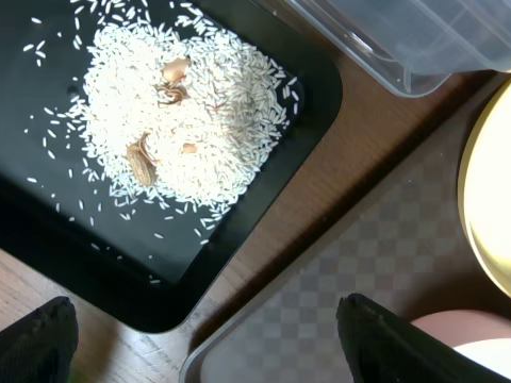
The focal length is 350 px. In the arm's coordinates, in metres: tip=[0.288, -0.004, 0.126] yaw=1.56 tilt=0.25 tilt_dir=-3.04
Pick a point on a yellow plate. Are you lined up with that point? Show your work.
Yellow plate: at (501, 164)
Going straight down, the gripper lands at: (208, 200)
Error right in the image ~ 0.181 m
Error up in the image ~ 0.028 m
Image right, in the arm's axes = (cos(yaw), sin(yaw)) = (cos(1.56), sin(1.56)) = (0.011, 1.000)
Image up, in the arm's axes = (-sin(yaw), cos(yaw)) = (-1.000, 0.011)
Move = error right * image right + error up * image up = 0.181 * (0.011, 1.000) + 0.028 * (-1.000, 0.011) = (-0.026, 0.181) m
Goal = tip + move = (0.288, -0.004) + (-0.026, 0.181) = (0.262, 0.177) m
Distance to move = sqrt((-0.026)**2 + 0.181**2) = 0.183 m
Lined up (within 0.02 m)? 0.183 >= 0.02, so no
